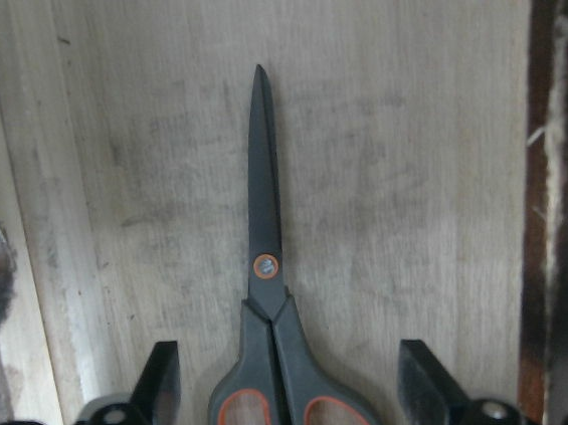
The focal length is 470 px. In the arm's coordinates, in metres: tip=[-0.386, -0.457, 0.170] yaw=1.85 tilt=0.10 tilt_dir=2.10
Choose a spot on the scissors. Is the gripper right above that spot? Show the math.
Scissors: pixel (275, 369)
Spot straight below the gripper: (276, 315)
Error right in the image ≈ -0.001 m
Error up in the image ≈ -0.025 m
Image right, in the arm's axes = (cos(yaw), sin(yaw)) = (cos(1.85), sin(1.85)) = (-0.276, 0.961)
Image up, in the arm's axes = (-sin(yaw), cos(yaw)) = (-0.961, -0.276)
Move = error right · image right + error up · image up = -0.001 · (-0.276, 0.961) + (-0.025) · (-0.961, -0.276) = (0.024, 0.006) m
New position = tip + move = (-0.386, -0.457) + (0.024, 0.006) = (-0.362, -0.451) m
Distance to move = √(0.024² + 0.006²) = 0.025 m
Lined up (within 0.02 m)? 0.025 ≥ 0.02, so no
